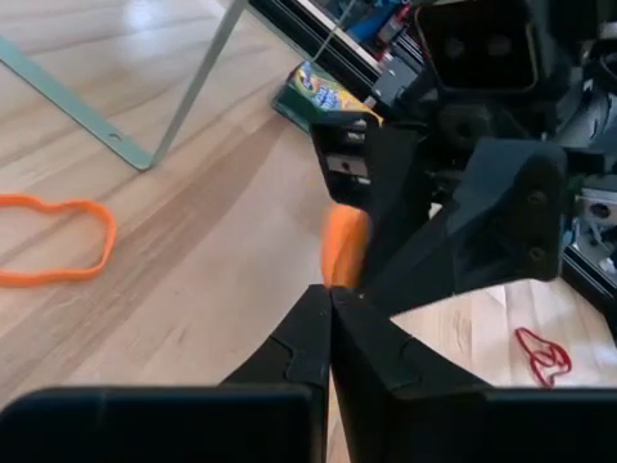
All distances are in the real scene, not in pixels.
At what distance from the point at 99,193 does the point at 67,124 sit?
0.048m

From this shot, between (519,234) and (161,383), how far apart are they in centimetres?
15.2

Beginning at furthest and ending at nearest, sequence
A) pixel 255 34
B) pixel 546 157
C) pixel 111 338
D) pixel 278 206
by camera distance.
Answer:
pixel 255 34
pixel 278 206
pixel 111 338
pixel 546 157

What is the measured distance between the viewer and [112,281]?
180 millimetres

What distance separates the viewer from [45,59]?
23.6 centimetres

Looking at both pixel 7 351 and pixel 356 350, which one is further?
pixel 7 351

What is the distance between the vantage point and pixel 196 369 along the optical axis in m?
0.178

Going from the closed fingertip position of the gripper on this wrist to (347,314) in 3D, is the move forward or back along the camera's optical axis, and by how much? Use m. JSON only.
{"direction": "back", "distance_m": 0.023}

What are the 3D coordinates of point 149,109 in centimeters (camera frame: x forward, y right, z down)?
(26.5, -10.3, -7.8)

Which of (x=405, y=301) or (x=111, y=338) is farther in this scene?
(x=111, y=338)

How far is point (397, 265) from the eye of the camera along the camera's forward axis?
0.141 meters

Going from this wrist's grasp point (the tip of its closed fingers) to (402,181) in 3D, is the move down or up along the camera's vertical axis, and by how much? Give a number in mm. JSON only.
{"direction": "up", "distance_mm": 40}

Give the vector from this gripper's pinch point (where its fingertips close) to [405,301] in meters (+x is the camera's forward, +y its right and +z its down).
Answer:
(0.033, 0.027, 0.004)

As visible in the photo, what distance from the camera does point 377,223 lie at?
15.7 cm

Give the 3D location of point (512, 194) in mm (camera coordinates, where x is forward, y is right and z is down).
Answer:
(148, 71, -13)

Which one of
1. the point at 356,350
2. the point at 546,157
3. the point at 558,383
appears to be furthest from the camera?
the point at 558,383

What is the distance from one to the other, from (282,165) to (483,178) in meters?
0.188

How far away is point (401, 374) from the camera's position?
6.2 centimetres

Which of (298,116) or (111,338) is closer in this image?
(111,338)

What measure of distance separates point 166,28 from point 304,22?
21.1 centimetres

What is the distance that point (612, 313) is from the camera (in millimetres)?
545

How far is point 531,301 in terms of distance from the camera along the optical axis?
438 millimetres

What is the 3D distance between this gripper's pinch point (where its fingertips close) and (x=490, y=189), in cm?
7.6

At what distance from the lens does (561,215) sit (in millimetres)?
147

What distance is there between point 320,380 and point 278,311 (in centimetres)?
16.7

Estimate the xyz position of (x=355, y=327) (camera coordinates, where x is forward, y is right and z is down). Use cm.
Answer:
(8.0, 0.9, 1.8)

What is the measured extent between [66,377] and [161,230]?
85mm
